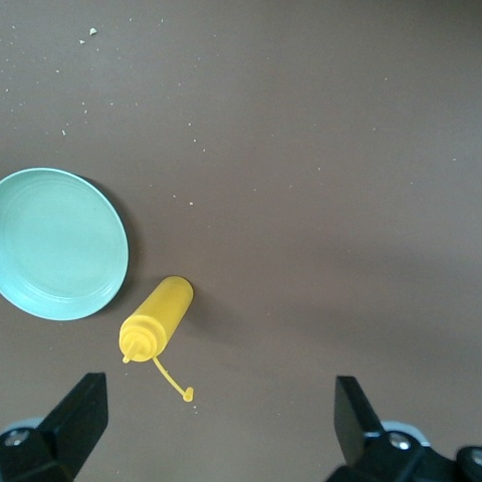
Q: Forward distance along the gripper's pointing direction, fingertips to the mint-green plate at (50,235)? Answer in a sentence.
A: Measured along the approach axis, the fingertips are short of the mint-green plate at (50,235) by 34.8 centimeters.
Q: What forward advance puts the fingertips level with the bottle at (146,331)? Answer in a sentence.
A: Counting only the direction the gripper points, the bottle at (146,331) is ahead of the jaw tips by 20.7 centimeters.
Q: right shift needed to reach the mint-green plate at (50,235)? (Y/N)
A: N.
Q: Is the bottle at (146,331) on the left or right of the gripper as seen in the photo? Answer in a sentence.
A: Horizontally, the bottle at (146,331) is offset from the gripper to the left.
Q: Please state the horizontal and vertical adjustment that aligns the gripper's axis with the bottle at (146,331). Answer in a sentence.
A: The sideways and vertical offset from the gripper's axis to the bottle at (146,331) is 8.8 centimeters left and 5.0 centimeters down.
